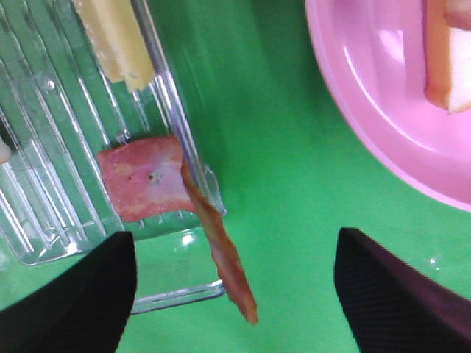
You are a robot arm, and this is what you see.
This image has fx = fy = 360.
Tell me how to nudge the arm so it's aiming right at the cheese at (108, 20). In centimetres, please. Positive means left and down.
3, -7
